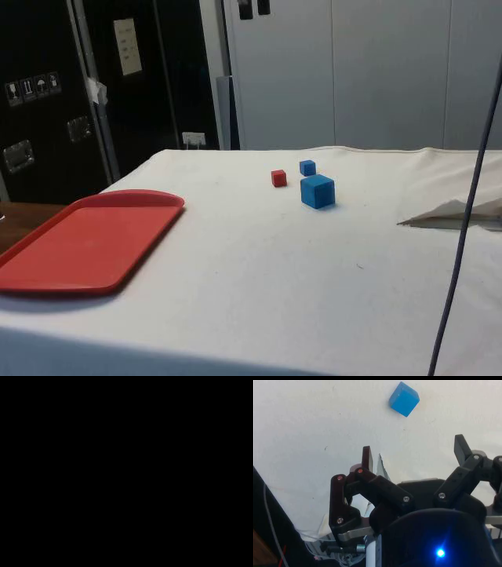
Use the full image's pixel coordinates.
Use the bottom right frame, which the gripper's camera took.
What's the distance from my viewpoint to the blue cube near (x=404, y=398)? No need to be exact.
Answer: about 53 cm
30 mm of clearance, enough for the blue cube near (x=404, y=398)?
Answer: nope
